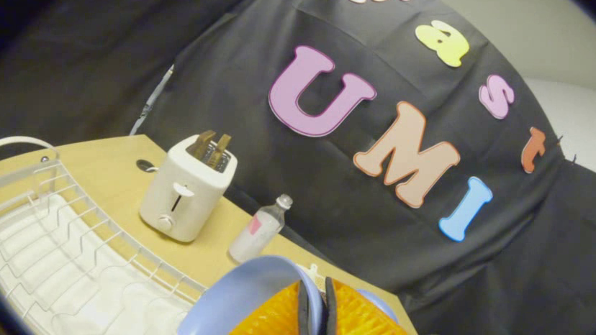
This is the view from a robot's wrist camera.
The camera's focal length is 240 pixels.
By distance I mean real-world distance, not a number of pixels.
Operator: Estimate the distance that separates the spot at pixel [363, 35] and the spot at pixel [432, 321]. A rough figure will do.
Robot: roughly 152 centimeters
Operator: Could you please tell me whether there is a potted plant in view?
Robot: No, there isn't.
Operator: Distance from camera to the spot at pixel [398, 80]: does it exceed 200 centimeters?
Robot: no
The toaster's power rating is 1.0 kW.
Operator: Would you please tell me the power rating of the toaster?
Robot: 1.0 kW
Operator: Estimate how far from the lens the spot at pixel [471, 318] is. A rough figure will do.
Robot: roughly 64 centimeters
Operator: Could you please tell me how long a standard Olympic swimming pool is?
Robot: A standard Olympic swimming pool is 50 metres long.
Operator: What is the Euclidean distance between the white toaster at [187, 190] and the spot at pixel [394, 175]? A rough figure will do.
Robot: roughly 67 centimeters
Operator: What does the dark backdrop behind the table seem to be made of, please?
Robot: It seems to be made of fabric.
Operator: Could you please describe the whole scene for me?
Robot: A light wooden-looking tabletop holds several kitchen items, including a white toaster with brown slices sticking out, a small bottle and a white wire rack. Behind it hangs a dark cloth decorated with colourful letters. Orange gripper fingers and a pale blue rounded object appear at the bottom of the view.
